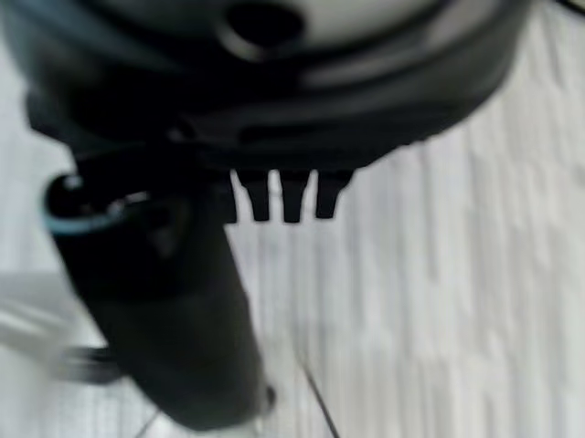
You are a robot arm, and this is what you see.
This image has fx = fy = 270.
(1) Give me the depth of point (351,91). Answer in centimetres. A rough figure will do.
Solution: Depth: 6cm.
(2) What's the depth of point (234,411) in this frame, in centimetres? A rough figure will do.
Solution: It's roughly 13cm from the lens.
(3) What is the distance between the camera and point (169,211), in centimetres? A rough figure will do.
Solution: Close to 6cm.
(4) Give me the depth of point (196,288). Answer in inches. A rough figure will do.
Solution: It's 3in away.
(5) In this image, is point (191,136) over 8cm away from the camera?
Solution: no
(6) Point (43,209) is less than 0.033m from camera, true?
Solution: no
